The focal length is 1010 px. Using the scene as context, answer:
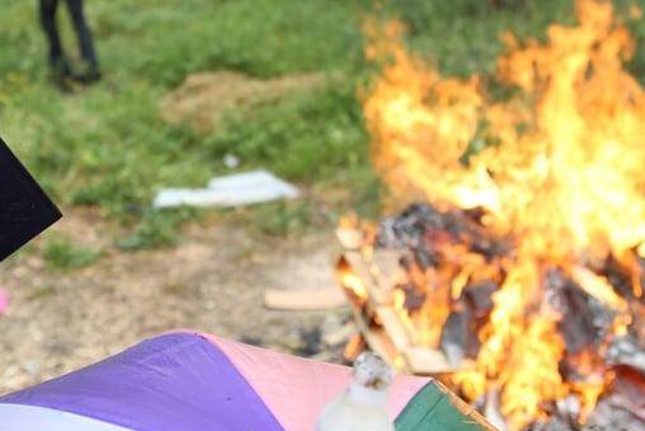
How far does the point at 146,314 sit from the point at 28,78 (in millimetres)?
4729

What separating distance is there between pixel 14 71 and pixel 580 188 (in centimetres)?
614

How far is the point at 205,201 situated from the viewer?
21.4 ft

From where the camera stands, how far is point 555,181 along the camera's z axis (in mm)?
5082

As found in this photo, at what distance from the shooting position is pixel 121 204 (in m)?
6.47

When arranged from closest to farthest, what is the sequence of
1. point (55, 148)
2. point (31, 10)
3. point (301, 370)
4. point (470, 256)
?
point (301, 370) < point (470, 256) < point (55, 148) < point (31, 10)

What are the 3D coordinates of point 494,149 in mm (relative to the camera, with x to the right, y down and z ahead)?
(975, -392, 6006)

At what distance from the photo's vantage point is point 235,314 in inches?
209

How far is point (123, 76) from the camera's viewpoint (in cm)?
936

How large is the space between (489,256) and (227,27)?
21.1ft

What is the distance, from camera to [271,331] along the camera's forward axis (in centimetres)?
513

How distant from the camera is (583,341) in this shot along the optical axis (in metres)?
4.50

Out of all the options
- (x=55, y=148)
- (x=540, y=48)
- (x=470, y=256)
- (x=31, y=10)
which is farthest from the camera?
(x=31, y=10)

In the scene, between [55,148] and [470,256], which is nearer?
[470,256]

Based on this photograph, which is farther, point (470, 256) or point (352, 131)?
point (352, 131)

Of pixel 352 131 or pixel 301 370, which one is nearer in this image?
pixel 301 370

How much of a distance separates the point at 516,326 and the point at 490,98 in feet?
13.0

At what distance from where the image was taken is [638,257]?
5034 mm

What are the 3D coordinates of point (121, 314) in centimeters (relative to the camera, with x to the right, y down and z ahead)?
(-106, 52, 528)

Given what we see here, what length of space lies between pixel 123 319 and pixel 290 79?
4.24m

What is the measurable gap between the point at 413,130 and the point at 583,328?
76.0 inches

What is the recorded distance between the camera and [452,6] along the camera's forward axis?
10.2 meters

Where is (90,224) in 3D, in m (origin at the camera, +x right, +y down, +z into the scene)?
(-1.48, 0.06, 6.31)
